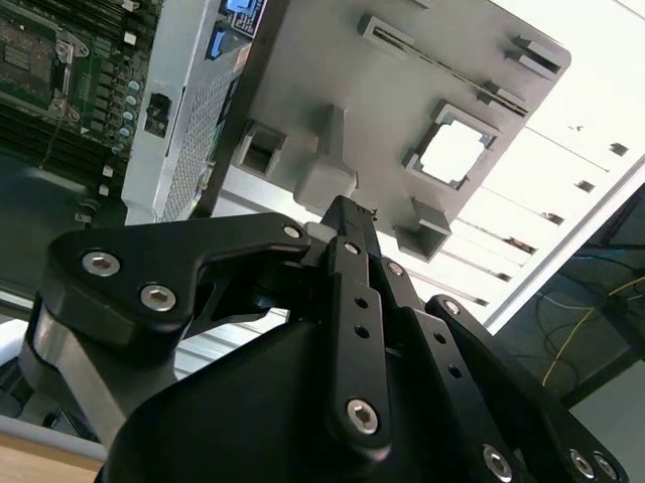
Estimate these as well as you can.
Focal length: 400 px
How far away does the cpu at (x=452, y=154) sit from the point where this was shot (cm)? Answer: ~33.7 centimetres
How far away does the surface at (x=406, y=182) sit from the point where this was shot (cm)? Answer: ~36.9 centimetres
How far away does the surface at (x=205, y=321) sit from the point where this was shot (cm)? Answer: ~9.8 centimetres
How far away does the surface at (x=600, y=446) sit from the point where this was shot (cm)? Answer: ~8.5 centimetres
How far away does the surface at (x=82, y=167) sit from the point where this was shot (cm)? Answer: ~35.7 centimetres
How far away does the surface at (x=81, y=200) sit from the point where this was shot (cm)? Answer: ~35.4 centimetres
